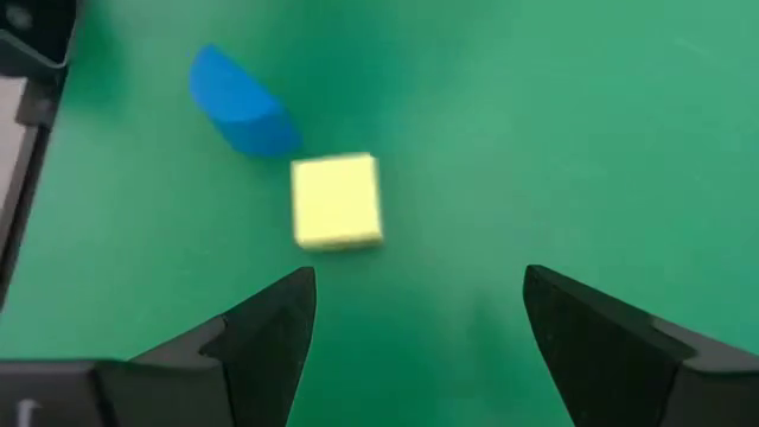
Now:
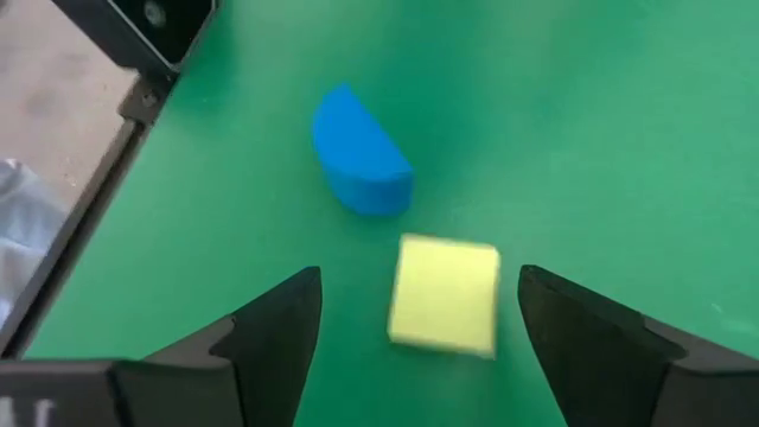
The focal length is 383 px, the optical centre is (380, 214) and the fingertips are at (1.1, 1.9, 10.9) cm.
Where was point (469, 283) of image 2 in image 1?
[353, 186]
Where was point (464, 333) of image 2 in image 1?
[355, 224]
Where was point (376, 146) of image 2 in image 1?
[248, 91]
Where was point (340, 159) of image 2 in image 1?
[220, 109]
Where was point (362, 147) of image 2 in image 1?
[236, 95]
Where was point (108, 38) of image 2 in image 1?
out of view
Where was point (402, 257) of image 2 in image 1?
[295, 180]
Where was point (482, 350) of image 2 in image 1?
[370, 233]
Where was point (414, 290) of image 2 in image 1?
[309, 202]
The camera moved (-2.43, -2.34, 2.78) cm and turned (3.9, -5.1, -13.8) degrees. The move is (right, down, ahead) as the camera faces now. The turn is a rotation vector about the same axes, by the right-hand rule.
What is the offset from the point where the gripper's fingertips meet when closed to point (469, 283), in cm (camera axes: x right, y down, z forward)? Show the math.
In image 1: (353, 186)
Lens distortion: small
Without the rotation = (353, 186) rotated by (-3.9, 5.1, 13.8) degrees = (391, 210)
Disparity in x = 391 - 469 = -78 px
Pixels from centre = 391 - 380 = 11 px
Depth = (focal length * move right - pixels from centre * move ahead) / disparity = (383 * (-2.43) - 11 * 2.78) / (-78) = (-930.69 - 30.58) / (-78) = -961.27 / (-78) = 12.3 cm
Right of the camera = (x - centre x) * depth / focal length = (469 - 380) * 12.3 / 383 = 2.9 cm
Down from the camera = (y - centre y) * depth / focal length = (283 - 214) * 12.3 / 383 = 2.2 cm
From the fingertips = (right, down, depth) - fingertips = (2.9, 2.2, 12.3) - (1.1, 1.9, 10.9) = (1.8, 0.3, 1.4) cm
Between the fingers? maybe
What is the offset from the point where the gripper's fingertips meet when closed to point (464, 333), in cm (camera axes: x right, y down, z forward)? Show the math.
In image 1: (355, 224)
Lens distortion: small
Without the rotation = (355, 224) rotated by (-3.9, 5.1, 13.8) degrees = (384, 248)
Disparity in y = 248 - 333 = -85 px
Pixels from centre = 248 - 214 = 34 px
Depth = (focal length * move down - pixels from centre * move ahead) / disparity = (383 * (-2.34) - 34 * 2.78) / (-85) = (-896.22 - 94.52) / (-85) = -990.74 / (-85) = 11.7 cm
Right of the camera = (x - centre x) * depth / focal length = (464 - 380) * 11.7 / 383 = 2.6 cm
Down from the camera = (y - centre y) * depth / focal length = (333 - 214) * 11.7 / 383 = 3.6 cm
From the fingertips = (right, down, depth) - fingertips = (2.6, 3.6, 11.7) - (1.1, 1.9, 10.9) = (1.5, 1.7, 0.8) cm
Between the fingers? no
